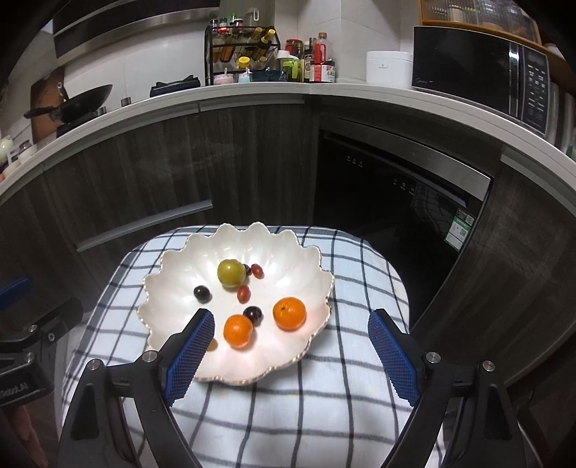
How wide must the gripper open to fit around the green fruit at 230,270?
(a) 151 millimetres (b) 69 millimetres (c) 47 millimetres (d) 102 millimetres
(c) 47 millimetres
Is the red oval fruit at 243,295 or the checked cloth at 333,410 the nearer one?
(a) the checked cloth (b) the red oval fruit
(a) the checked cloth
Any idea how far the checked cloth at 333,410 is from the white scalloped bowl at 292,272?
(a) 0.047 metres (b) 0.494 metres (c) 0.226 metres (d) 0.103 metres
(c) 0.226 metres
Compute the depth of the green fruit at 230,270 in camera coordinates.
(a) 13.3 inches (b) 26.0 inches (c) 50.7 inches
(a) 13.3 inches
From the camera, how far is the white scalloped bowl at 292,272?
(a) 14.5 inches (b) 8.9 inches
(a) 14.5 inches
